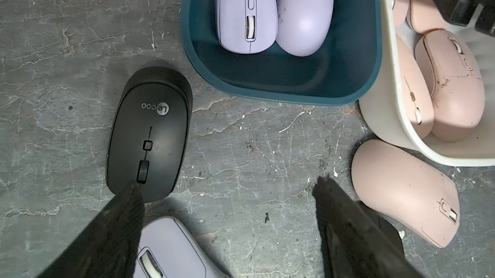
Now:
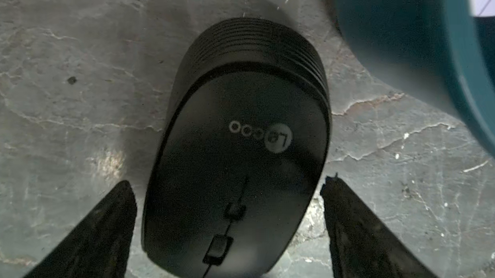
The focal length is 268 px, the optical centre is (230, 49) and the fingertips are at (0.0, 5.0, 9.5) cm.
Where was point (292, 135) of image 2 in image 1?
[168, 107]
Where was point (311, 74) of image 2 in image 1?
[181, 86]
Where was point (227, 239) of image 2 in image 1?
[146, 163]
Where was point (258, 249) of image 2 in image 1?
[162, 168]
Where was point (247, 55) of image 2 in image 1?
[149, 79]
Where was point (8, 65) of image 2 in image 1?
[40, 104]
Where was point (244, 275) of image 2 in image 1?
[159, 190]
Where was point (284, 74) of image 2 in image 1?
[163, 83]
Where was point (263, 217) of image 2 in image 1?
[161, 148]
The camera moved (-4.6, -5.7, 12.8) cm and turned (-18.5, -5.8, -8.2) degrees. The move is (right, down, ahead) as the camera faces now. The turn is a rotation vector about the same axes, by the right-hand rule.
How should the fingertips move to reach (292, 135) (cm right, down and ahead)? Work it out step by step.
Match in image 1: (168, 107)
Lens distortion: small
Corrected for the turn = (168, 107) rotated by (18.5, 5.8, 8.2) degrees = (195, 12)
Disparity in y = 12 - 135 = -123 px
Pixels from centre = 12 - 49 = -37 px
Depth = (focal length * move down - pixels from centre * move ahead) / disparity = (268 * (-5.7) - (-37) * 12.8) / (-123) = (-1527.6 - (-473.6)) / (-123) = -1054 / (-123) = 8.6 cm
Right of the camera ~ 2.0 cm
Down from the camera ~ 2.6 cm
From the fingertips = (right, down, depth) - fingertips = (2.0, 2.6, 8.6) - (0.0, 5.0, 9.5) = (2.0, -2.4, -0.9) cm
Between the fingers? no
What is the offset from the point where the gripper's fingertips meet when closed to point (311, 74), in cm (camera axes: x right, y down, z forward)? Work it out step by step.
Match in image 1: (181, 86)
Lens distortion: small
Corrected for the turn = (181, 86) rotated by (18.5, 5.8, 8.2) degrees = (210, -7)
Disparity in x = 210 - 311 = -101 px
Pixels from centre = 210 - 230 = -20 px
Depth = (focal length * move right - pixels from centre * move ahead) / disparity = (268 * (-4.6) - (-20) * 12.8) / (-101) = (-1232.8 - (-256)) / (-101) = -976.8 / (-101) = 9.7 cm
Right of the camera = (x - centre x) * depth / focal length = (311 - 230) * 9.7 / 268 = 2.9 cm
Down from the camera = (y - centre y) * depth / focal length = (74 - 49) * 9.7 / 268 = 0.9 cm
From the fingertips = (right, down, depth) - fingertips = (2.9, 0.9, 9.7) - (0.0, 5.0, 9.5) = (2.9, -4.1, 0.2) cm
Between the fingers? no
